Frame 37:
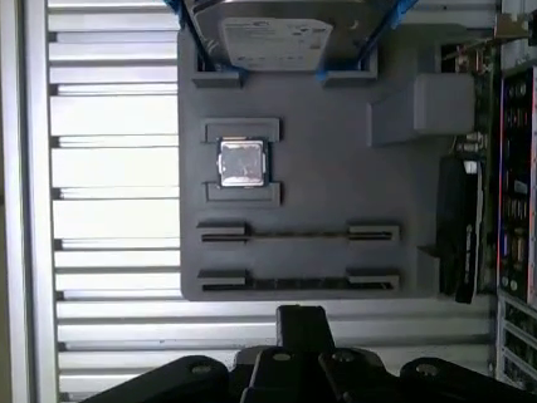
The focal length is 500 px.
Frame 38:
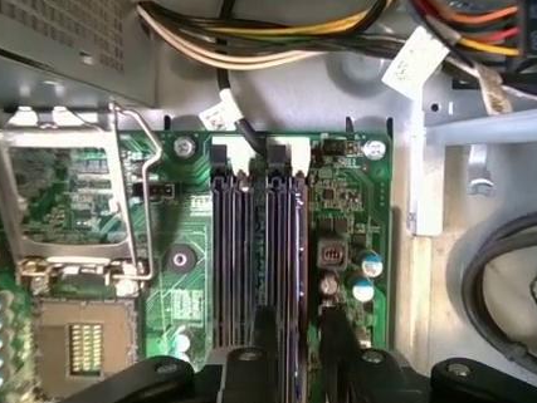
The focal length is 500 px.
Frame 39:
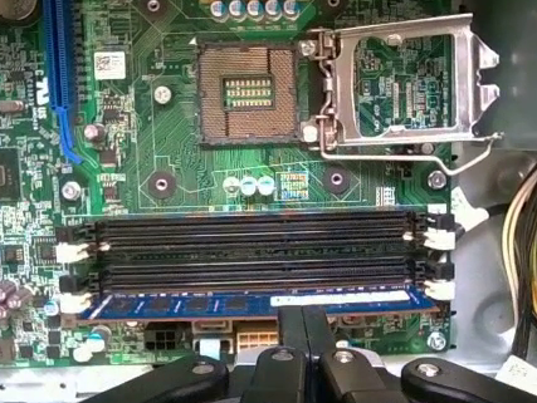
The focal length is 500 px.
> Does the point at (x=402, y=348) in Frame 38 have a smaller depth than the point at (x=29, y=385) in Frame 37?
Yes
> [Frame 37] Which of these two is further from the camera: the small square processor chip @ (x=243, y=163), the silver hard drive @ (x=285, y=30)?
The small square processor chip
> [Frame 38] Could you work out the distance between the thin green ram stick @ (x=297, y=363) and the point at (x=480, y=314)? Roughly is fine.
8 cm
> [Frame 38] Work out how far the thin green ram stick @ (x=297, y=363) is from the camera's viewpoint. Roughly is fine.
18 cm
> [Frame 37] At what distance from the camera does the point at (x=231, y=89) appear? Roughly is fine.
36 cm
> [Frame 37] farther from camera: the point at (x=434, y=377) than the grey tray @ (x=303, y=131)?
No
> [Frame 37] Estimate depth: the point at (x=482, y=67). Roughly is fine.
29 cm
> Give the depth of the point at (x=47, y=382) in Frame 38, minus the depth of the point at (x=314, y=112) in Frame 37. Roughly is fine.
-16 cm
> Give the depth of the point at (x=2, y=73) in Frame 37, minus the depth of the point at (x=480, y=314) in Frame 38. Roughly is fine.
16 cm
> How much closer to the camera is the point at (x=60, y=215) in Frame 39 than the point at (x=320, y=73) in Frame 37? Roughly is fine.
14 cm
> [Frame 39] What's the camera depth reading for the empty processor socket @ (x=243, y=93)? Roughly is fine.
21 cm
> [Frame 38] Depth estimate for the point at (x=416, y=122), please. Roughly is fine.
19 cm
